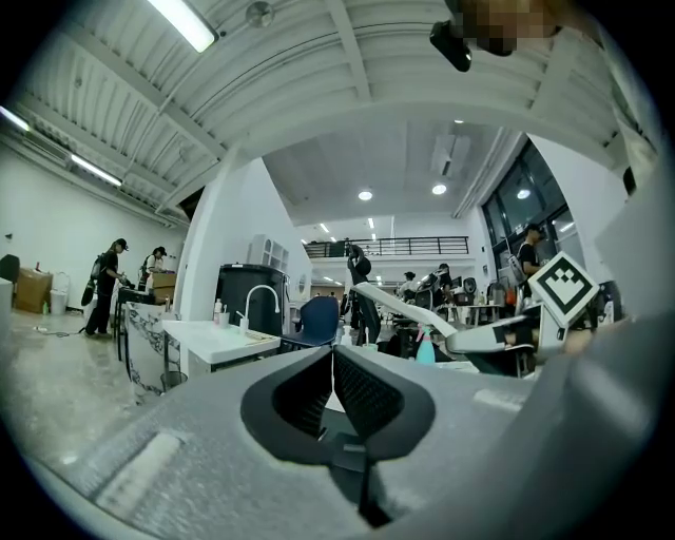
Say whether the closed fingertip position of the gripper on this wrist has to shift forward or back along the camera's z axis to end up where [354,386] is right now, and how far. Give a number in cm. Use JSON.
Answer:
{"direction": "back", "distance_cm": 3.0}

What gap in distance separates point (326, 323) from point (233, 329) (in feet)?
2.642

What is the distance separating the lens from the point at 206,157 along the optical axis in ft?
5.352

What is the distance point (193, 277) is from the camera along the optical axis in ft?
3.498

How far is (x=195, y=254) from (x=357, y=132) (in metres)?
4.603

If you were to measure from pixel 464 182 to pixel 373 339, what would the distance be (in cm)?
659.0

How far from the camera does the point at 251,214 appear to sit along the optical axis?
8.884ft

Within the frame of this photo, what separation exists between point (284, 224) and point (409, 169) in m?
4.322

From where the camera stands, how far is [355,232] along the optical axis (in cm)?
695.7

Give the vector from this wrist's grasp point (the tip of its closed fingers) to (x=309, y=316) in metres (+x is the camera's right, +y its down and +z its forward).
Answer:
(-0.257, 0.436, 1.428)

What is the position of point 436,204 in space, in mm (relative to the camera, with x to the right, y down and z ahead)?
(4210, -2656, 5689)

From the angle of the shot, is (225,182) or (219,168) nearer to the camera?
(225,182)

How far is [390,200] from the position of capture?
5917mm

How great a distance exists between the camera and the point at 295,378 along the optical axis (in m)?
0.069

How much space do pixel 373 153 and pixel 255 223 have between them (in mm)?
3915

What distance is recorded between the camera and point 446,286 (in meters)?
2.225

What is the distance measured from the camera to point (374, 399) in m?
0.064

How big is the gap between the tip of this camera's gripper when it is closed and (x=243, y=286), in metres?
1.426

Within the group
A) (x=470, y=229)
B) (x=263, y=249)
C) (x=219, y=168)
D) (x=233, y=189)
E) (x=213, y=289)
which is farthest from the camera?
(x=470, y=229)

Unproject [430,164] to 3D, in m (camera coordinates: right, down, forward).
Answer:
(3.036, -3.287, 4.043)

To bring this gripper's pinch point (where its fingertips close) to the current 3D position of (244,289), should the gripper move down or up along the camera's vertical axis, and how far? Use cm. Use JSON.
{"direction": "down", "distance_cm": 13.4}

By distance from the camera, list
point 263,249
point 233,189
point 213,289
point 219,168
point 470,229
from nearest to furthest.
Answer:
1. point 213,289
2. point 233,189
3. point 219,168
4. point 263,249
5. point 470,229

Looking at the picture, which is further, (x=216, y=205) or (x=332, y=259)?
(x=332, y=259)

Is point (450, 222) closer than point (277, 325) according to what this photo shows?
No

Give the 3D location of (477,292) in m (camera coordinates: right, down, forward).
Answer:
(2.255, 0.392, 2.006)

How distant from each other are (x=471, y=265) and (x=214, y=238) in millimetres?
7597

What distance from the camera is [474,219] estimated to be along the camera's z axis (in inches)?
194.19
